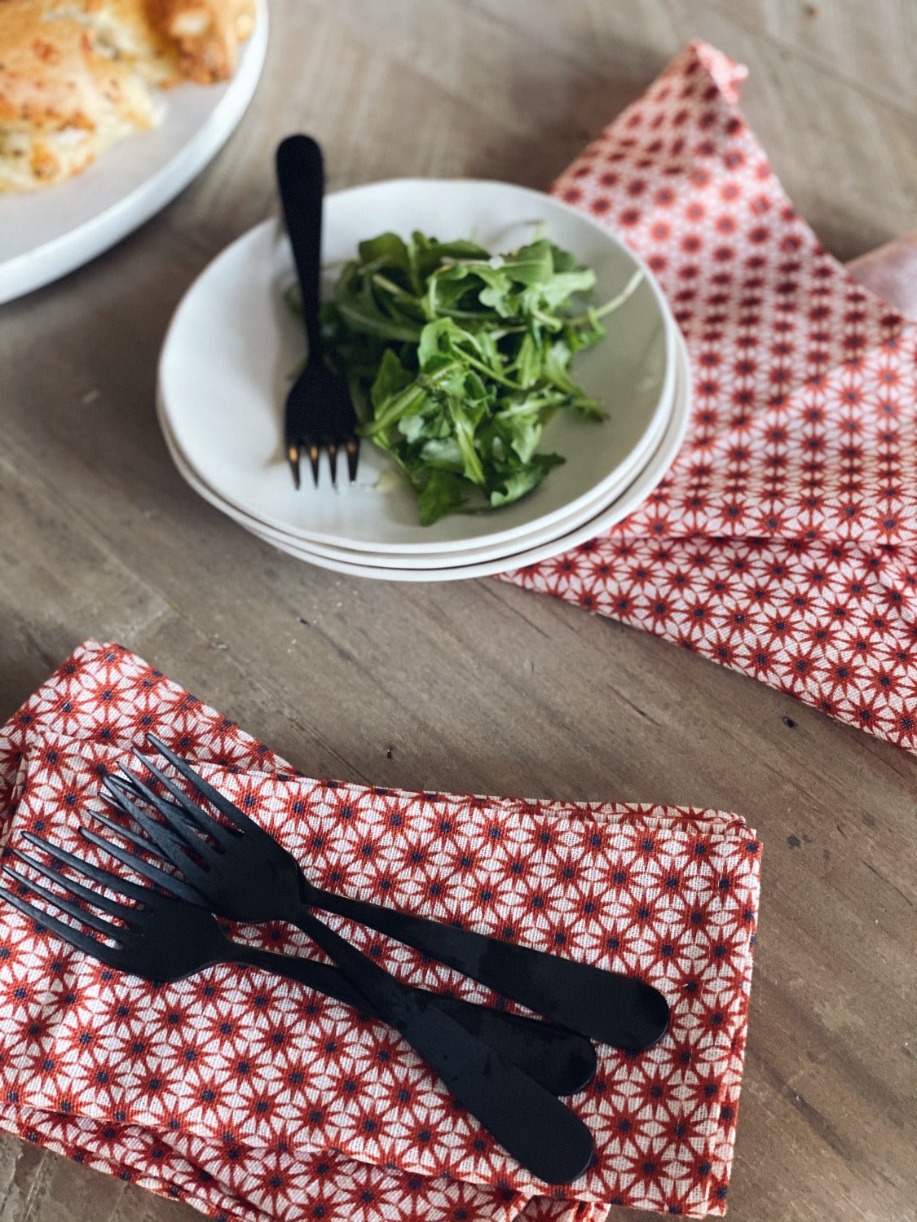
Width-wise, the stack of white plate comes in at 18 cm.
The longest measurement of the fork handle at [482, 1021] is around 10 cm.
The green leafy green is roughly 10 cm across.
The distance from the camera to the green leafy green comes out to 49 cm.
